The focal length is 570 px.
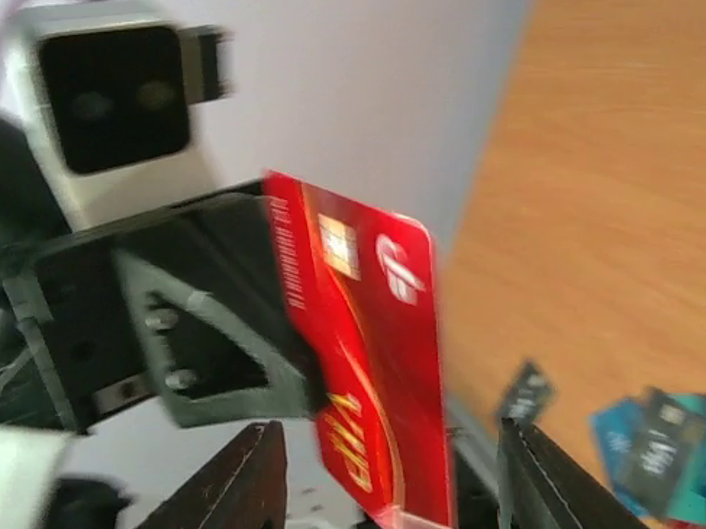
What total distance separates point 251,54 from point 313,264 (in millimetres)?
602

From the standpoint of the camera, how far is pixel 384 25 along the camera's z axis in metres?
0.694

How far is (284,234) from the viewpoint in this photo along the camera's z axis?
0.125 m

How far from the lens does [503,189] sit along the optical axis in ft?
2.140

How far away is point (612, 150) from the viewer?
50.6cm

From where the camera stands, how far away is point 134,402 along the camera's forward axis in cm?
20.1

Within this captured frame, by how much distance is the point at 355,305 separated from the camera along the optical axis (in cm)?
11.0

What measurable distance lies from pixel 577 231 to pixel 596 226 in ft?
0.080

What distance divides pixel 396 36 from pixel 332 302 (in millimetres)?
657

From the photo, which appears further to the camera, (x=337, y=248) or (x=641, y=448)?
(x=641, y=448)

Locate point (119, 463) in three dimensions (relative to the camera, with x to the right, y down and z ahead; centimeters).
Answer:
(-31.1, 26.5, 78.3)

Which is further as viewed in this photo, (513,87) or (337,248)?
(513,87)

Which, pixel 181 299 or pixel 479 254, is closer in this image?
pixel 181 299

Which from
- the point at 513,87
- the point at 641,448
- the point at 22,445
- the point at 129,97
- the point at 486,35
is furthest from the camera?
the point at 486,35

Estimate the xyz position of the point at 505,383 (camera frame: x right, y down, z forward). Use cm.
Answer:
(16.0, 12.4, 59.2)

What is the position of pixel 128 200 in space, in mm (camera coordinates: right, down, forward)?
(-72, -21, 188)

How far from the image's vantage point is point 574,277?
0.523 m

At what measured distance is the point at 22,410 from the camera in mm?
297

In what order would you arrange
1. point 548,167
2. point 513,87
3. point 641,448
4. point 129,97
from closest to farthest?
point 129,97 < point 641,448 < point 548,167 < point 513,87

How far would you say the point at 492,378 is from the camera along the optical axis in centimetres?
61.1

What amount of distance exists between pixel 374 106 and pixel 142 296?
600 mm

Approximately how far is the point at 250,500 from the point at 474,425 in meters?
0.586

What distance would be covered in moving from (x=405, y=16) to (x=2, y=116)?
563mm
